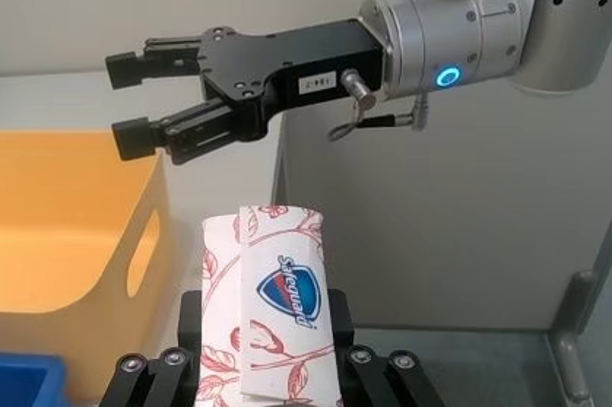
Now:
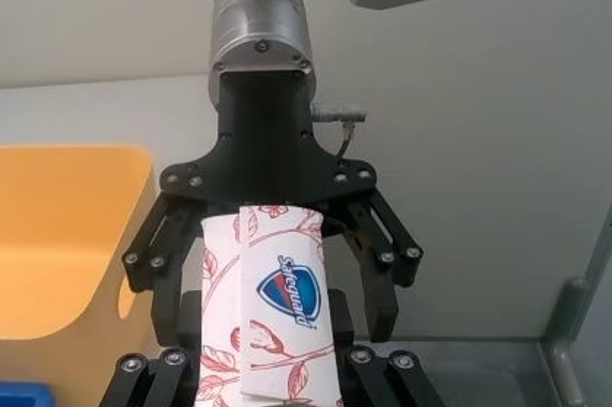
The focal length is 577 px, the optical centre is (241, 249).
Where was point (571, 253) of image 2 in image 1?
[579, 245]
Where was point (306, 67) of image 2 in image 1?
moved
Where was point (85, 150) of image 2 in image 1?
[97, 136]
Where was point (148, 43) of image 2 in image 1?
[161, 31]
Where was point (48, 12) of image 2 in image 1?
[64, 1]
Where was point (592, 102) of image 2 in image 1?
[602, 95]
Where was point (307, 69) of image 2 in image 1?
moved
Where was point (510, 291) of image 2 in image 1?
[517, 282]
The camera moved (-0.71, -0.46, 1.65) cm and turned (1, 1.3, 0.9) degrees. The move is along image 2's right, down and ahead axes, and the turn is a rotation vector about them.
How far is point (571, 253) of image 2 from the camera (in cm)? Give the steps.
Match in image 1: (579, 245)
Lens distortion: small
Corrected for the turn = (579, 245) rotated by (-1, -1.3, -0.9) degrees = (562, 250)
Parallax in x = 562 - 571 = -9 px, too small to triangulate
Depth ≈ 98.6 cm
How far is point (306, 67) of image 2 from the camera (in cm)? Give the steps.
Match in image 1: it moved, so can't triangulate
Depth ≈ 29.6 cm
